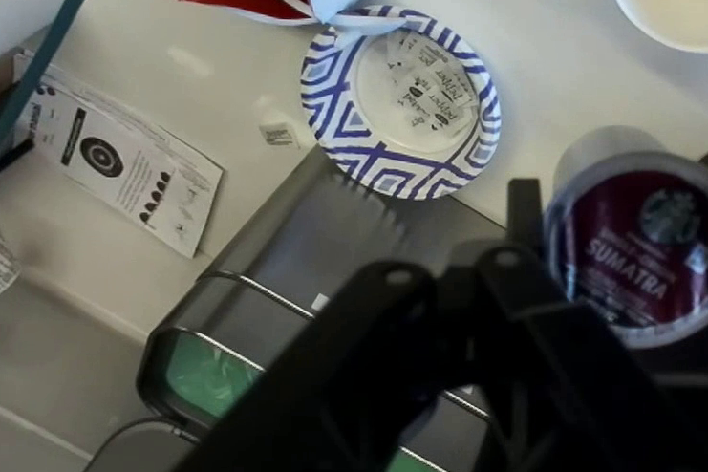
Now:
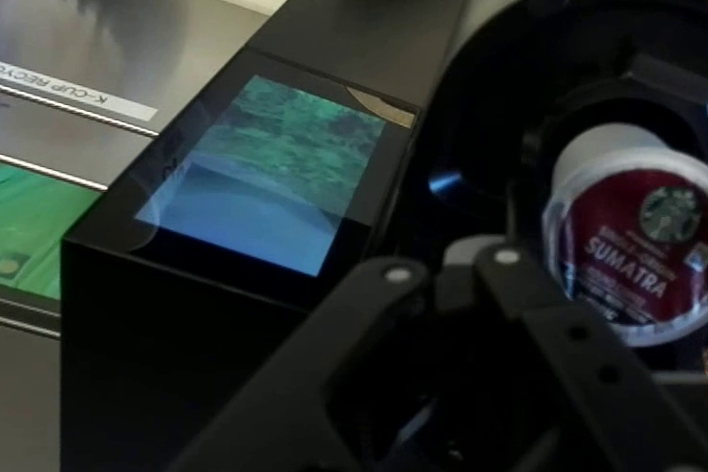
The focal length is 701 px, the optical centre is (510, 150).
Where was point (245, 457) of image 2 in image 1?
on the gripper
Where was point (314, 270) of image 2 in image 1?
out of view
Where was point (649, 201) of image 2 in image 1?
moved
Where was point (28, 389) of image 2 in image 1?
out of view
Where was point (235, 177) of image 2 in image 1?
out of view
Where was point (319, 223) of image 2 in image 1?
out of view
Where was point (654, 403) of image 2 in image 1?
on the gripper
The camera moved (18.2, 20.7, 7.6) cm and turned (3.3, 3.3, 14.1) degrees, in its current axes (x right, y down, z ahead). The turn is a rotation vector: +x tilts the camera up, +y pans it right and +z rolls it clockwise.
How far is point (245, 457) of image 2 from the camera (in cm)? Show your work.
In image 1: it moves with the camera, so can't triangulate
Estimated depth ≈ 8.0 cm
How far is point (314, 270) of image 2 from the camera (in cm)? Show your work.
In image 1: out of view, so can't triangulate
Estimated depth ≈ 21.7 cm
